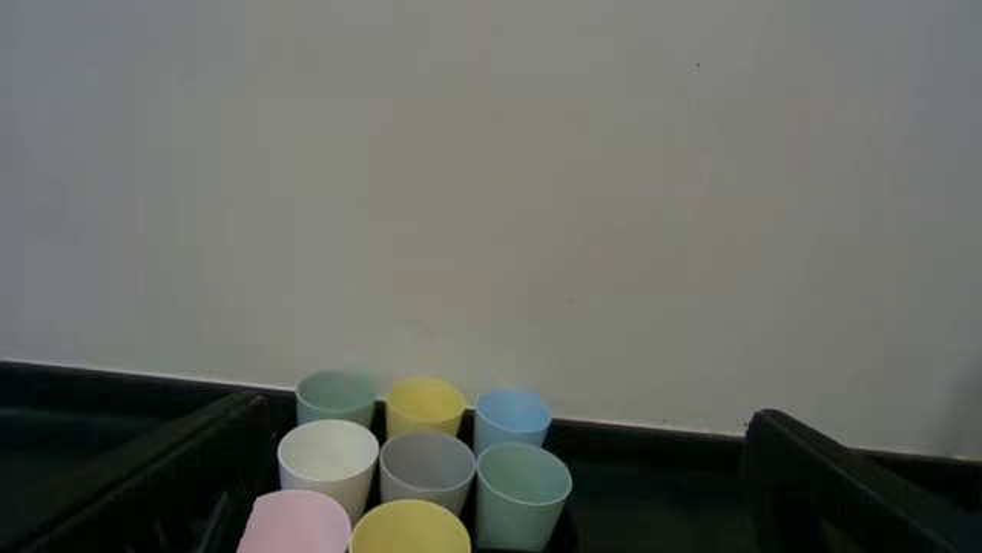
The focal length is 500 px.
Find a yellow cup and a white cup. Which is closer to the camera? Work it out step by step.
Yellow cup: at (407, 527), depth ≈ 33.7 cm
White cup: at (329, 447), depth ≈ 40.6 cm
Depths: 33.7 < 40.6
Closer: yellow cup
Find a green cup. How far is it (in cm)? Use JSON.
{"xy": [523, 475], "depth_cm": 42.6}
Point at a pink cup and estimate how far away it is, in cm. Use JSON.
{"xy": [298, 519], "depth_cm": 32.8}
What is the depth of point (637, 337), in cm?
54.1
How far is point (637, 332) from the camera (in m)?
0.539
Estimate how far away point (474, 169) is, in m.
0.479
